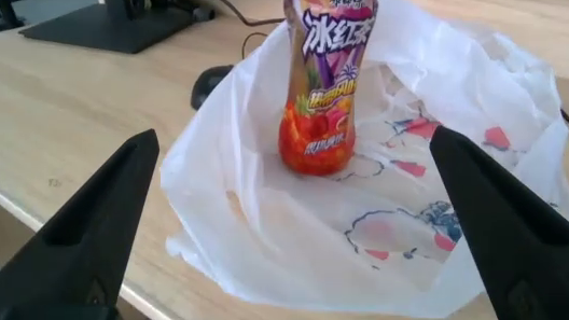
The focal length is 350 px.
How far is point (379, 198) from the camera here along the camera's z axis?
260 millimetres

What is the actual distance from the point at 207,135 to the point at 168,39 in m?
0.40

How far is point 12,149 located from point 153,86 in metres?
0.17

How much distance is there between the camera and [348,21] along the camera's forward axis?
21.4cm

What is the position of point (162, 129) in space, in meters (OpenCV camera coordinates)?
(-0.126, -0.031, 0.357)

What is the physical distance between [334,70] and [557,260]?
182 mm

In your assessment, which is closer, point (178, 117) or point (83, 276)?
point (83, 276)

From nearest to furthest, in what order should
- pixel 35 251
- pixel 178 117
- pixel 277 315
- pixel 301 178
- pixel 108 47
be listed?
pixel 35 251 → pixel 277 315 → pixel 301 178 → pixel 178 117 → pixel 108 47

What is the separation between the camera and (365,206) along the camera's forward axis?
0.25 m

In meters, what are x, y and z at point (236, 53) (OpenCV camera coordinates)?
(-0.072, -0.160, 0.525)

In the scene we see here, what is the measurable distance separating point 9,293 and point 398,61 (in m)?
0.34

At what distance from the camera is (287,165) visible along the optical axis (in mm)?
294

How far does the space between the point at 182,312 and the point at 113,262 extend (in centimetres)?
14.0

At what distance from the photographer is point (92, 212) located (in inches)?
3.31

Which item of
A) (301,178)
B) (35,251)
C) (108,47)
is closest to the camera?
(35,251)

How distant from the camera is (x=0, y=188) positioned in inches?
10.97

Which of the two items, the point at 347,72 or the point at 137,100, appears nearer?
the point at 347,72

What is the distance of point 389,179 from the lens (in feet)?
0.93

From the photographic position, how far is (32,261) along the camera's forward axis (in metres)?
0.07

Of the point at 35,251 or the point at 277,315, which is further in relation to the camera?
the point at 277,315

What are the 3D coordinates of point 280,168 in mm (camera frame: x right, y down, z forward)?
(-3, 7, 292)

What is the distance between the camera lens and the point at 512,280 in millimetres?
84

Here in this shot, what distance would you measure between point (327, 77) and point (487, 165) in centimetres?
15.2
